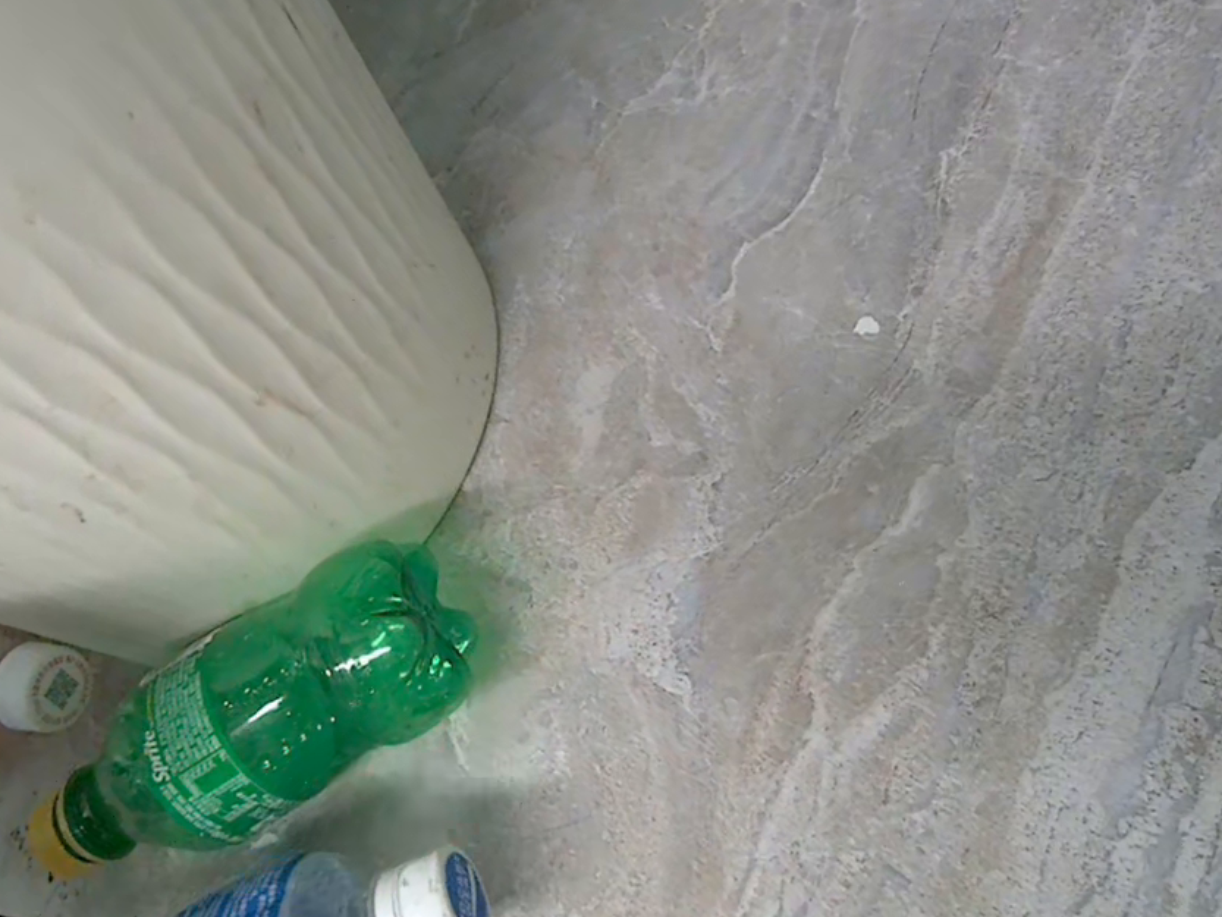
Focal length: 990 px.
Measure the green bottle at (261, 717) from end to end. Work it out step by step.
Real span ≈ 16.3 cm
Edges: (37, 858), (439, 606)
Apparent span = √((439 - 37)² + (858 - 606)²) = 474 px
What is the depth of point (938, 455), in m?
0.324
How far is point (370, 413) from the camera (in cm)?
32.3
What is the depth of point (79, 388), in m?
0.242
